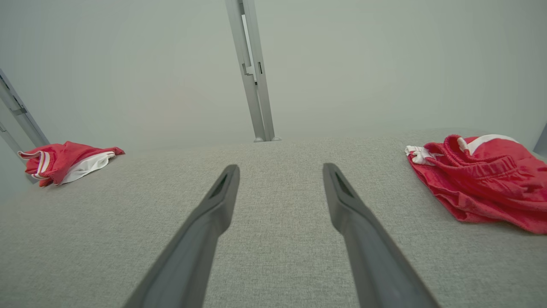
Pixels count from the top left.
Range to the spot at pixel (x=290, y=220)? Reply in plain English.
Roughly 25.3 centimeters from the viewpoint.
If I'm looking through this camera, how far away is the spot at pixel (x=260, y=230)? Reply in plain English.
Maybe 24.7 centimeters.
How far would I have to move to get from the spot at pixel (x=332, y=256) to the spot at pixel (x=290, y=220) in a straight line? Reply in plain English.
I get 6.2 centimeters.
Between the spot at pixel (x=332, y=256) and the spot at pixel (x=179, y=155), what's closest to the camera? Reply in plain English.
The spot at pixel (x=332, y=256) is the nearer one.
